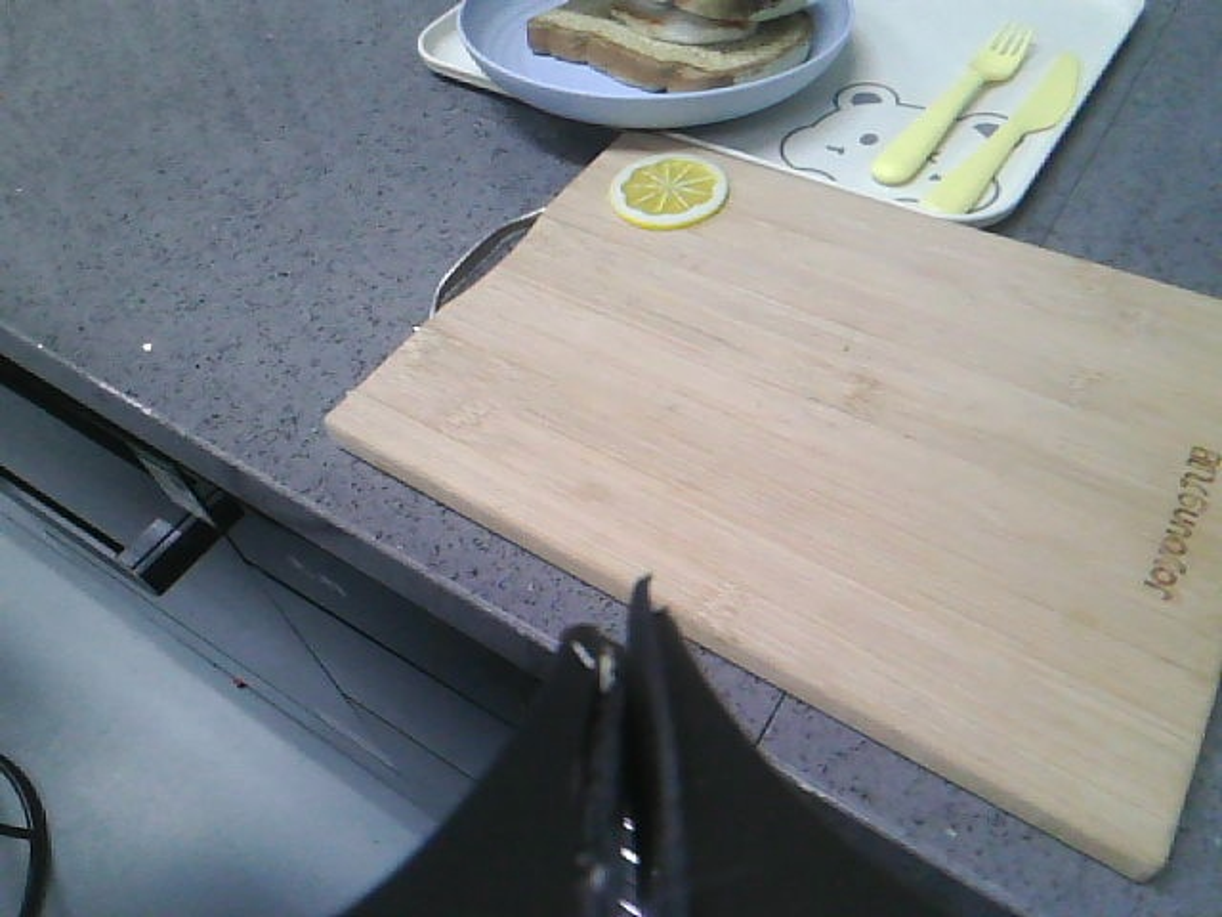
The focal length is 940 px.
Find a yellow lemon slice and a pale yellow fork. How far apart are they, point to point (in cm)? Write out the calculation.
Yellow lemon slice: at (671, 191), depth ≈ 46.5 cm
Pale yellow fork: at (949, 102), depth ≈ 50.5 cm
Difference in the image plane ≈ 16.2 cm
Depth difference = 50.5 - 46.5 = 4.0 cm
Total distance = √(difference in the image plane² + depth difference²) = √(16.2² + 4.0²) = 16.7 cm
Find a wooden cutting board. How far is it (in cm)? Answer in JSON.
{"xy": [821, 478], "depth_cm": 35.4}
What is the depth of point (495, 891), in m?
0.064
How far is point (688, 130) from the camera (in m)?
0.523
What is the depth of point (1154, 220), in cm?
45.0
